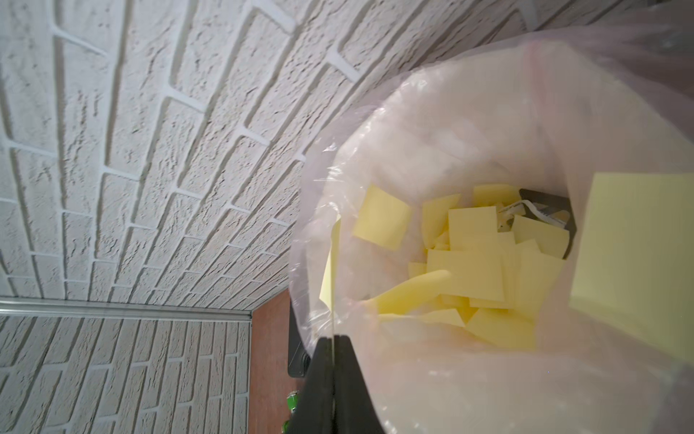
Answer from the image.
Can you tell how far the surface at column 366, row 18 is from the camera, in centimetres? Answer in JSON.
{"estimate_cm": 25.5}

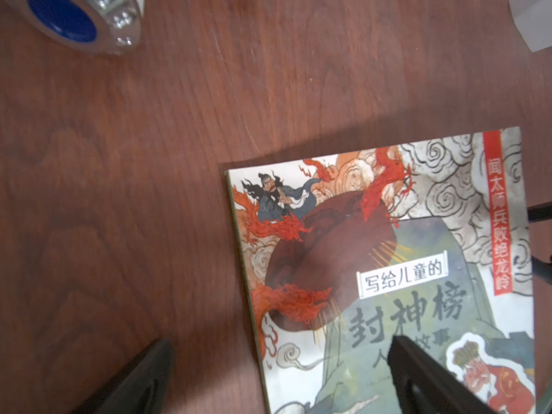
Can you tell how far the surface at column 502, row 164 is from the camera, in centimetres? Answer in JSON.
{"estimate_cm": 13.0}

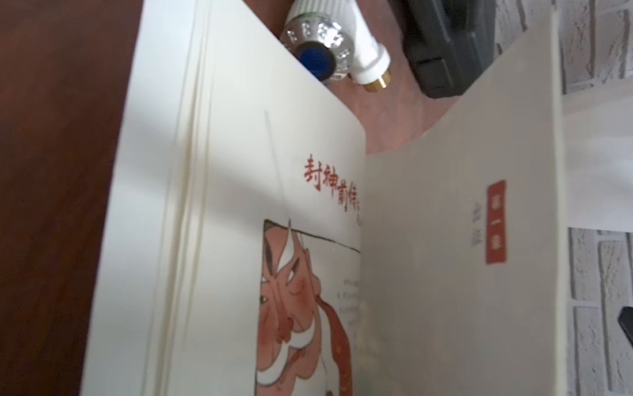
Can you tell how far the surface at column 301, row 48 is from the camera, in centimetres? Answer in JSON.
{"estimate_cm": 18.2}

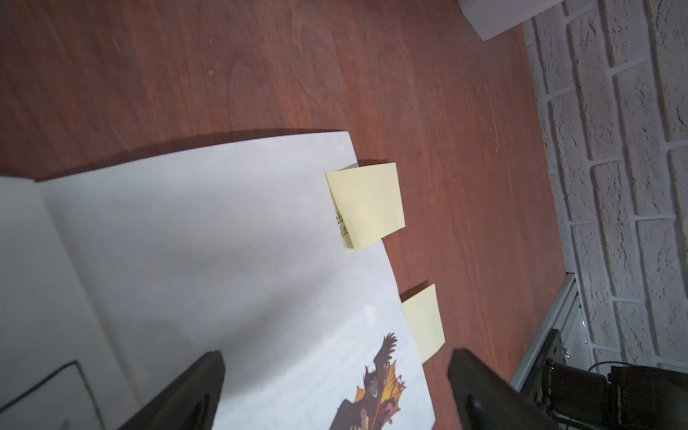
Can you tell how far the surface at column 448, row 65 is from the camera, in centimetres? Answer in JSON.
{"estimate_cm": 27.4}

